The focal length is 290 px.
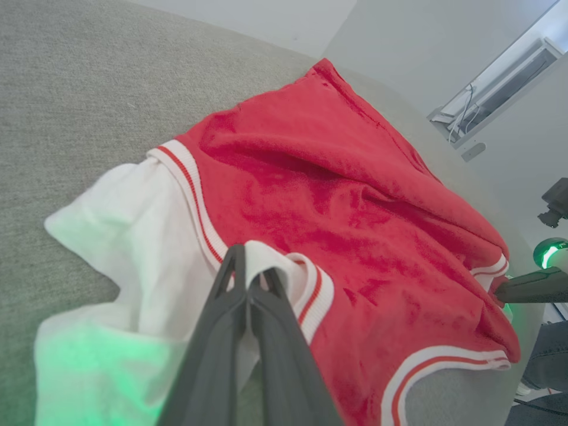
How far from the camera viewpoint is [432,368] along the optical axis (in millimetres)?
180

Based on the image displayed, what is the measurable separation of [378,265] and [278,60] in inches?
9.28

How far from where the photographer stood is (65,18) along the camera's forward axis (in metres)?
0.178

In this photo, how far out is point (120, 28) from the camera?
20.0cm

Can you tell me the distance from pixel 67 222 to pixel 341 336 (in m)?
0.126

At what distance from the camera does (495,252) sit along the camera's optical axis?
275 millimetres

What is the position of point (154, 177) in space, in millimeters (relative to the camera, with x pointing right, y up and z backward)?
(-55, 15, -118)

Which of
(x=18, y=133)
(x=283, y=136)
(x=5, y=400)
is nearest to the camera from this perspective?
(x=5, y=400)

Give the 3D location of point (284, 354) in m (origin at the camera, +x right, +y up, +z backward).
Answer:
(0.000, -0.030, -0.063)

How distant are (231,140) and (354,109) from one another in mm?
202

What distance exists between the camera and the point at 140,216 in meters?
0.106

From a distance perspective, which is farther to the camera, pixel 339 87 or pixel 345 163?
pixel 339 87

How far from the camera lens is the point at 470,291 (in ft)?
0.765

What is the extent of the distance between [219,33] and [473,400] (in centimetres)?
35.8

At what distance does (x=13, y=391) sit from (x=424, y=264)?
222 mm

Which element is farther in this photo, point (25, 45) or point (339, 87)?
point (339, 87)

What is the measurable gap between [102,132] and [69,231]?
0.062 meters

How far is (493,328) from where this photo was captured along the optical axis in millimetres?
226

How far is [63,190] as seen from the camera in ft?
0.371

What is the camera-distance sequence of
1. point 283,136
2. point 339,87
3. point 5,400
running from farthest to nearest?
point 339,87 > point 283,136 > point 5,400

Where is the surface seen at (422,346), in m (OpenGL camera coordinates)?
(0.079, -0.077, -0.179)

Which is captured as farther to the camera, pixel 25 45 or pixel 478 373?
pixel 478 373

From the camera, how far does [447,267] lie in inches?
8.99
